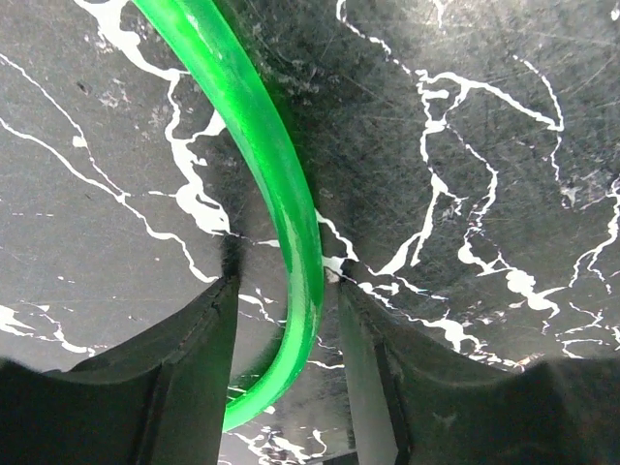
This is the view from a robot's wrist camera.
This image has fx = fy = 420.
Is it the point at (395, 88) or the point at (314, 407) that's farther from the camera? the point at (314, 407)
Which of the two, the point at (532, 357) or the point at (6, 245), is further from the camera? the point at (532, 357)
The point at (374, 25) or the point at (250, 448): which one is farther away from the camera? the point at (250, 448)
